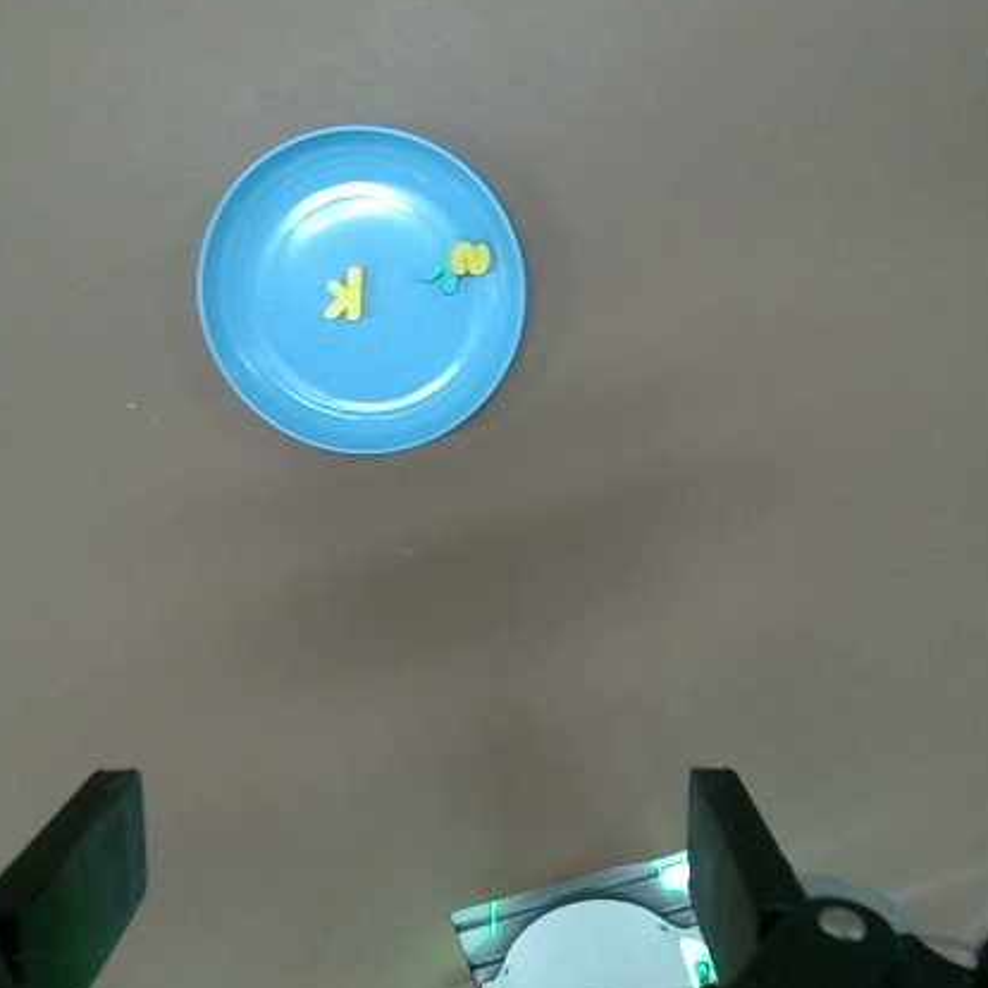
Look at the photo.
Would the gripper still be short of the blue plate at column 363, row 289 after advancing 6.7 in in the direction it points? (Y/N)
Y
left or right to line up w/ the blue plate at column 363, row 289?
left
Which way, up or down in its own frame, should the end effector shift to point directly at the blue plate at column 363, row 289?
up
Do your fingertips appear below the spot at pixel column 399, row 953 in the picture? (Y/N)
N
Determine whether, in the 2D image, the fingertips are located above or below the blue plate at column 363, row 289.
below
